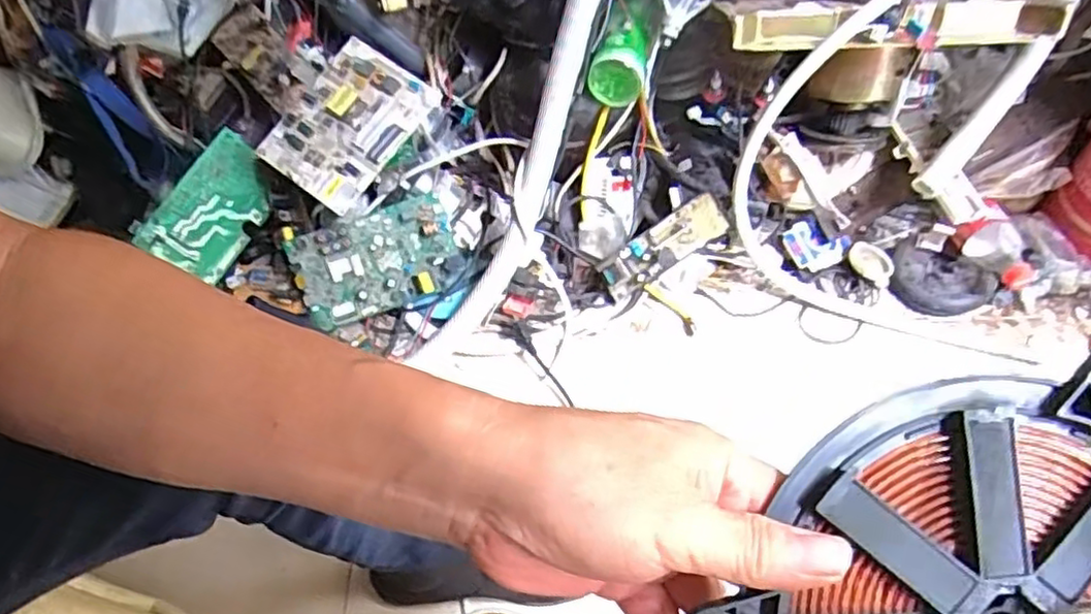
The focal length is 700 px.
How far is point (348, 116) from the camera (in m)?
0.852
